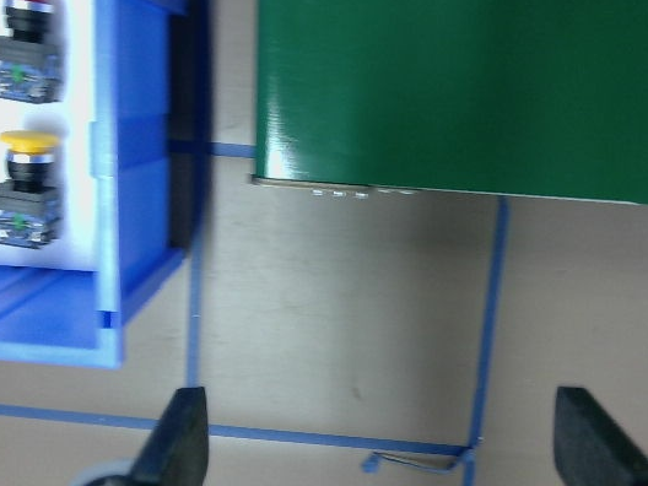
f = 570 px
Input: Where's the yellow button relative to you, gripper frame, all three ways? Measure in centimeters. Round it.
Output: 23 to the left, 7 up, 23 forward
